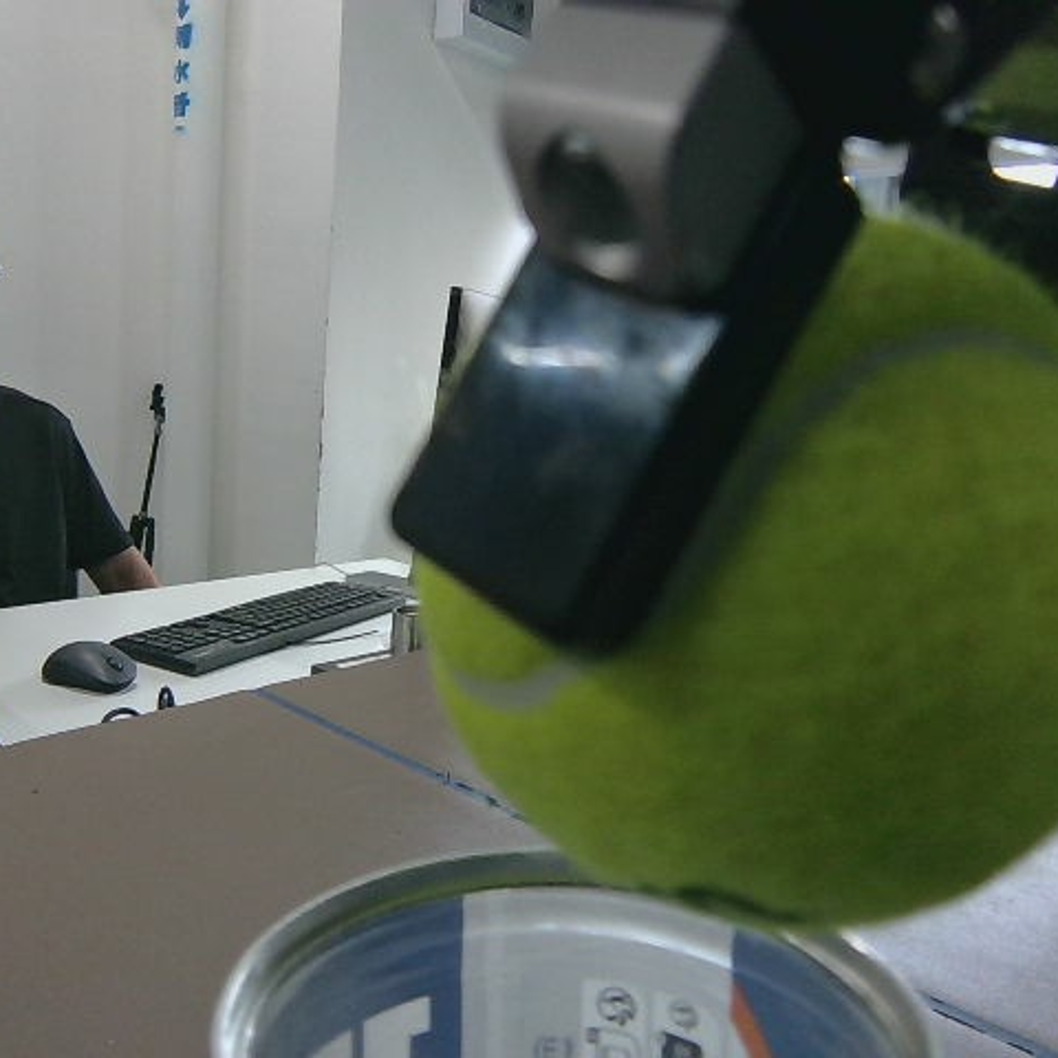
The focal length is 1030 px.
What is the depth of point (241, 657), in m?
1.229
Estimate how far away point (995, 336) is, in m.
0.075
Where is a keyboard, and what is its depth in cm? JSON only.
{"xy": [199, 644], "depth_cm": 122.6}
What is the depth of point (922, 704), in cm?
7.3
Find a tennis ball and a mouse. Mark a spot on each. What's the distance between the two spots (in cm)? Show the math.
Tennis ball: at (891, 666), depth ≈ 7.2 cm
Mouse: at (98, 666), depth ≈ 110.6 cm
Offset in the image plane ≈ 45.3 cm
Depth offset = 110.6 - 7.2 = 103.4 cm
Total distance = √(offset in the image plane² + depth offset²) = √(45.3² + 103.4²) = 112.9 cm
